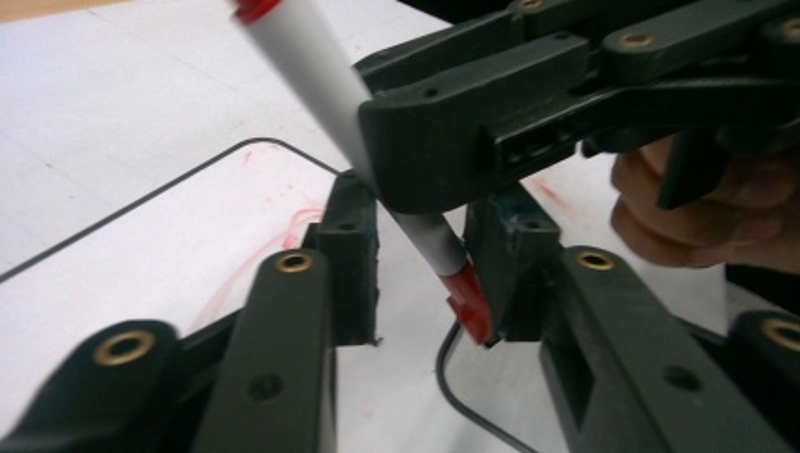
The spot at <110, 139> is 0 cm above the table.
